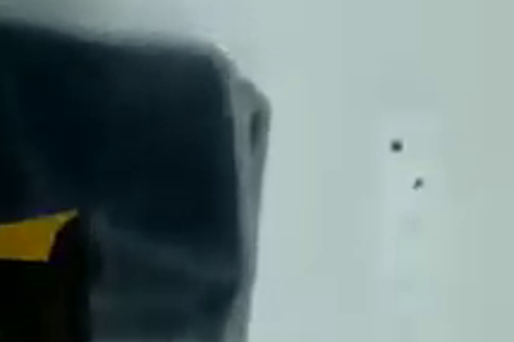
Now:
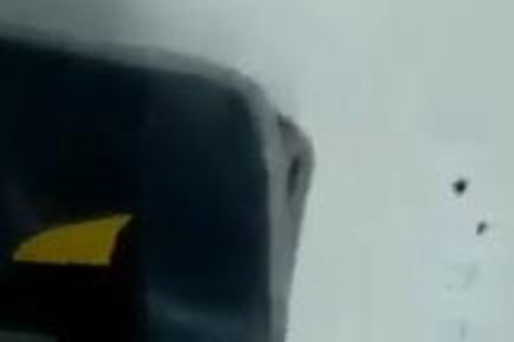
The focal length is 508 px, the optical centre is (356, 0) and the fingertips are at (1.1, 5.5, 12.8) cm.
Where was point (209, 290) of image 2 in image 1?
[186, 232]
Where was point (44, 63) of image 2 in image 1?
[52, 45]
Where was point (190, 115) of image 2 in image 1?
[162, 73]
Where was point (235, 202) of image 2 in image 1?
[206, 154]
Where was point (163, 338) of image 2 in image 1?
[148, 278]
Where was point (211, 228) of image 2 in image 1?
[186, 177]
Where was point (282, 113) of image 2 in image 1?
[241, 76]
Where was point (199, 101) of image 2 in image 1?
[169, 61]
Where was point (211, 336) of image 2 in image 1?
[190, 273]
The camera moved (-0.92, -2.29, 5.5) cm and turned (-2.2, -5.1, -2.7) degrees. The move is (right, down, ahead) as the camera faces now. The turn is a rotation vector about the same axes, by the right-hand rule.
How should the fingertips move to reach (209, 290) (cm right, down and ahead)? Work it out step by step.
Match in image 1: (186, 232)
Lens distortion: too large to triangulate
Estimated depth: about 18.1 cm
Right of the camera: about -6.2 cm
Down from the camera: about 12.1 cm
Offset = (right, down, depth) - fingertips = (-6.2, 12.1, 18.1) - (1.1, 5.5, 12.8) = (-7.3, 6.6, 5.3) cm
Would closing now pinch that exact spot? no
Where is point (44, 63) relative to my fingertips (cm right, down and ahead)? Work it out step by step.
Match in image 1: (52, 45)
Lens distortion: too large to triangulate
Estimated depth: about 17.7 cm
Right of the camera: about -12.7 cm
Down from the camera: about 2.5 cm
Offset = (right, down, depth) - fingertips = (-12.7, 2.5, 17.7) - (1.1, 5.5, 12.8) = (-13.8, -3.0, 4.9) cm
Would closing now pinch that exact spot? no
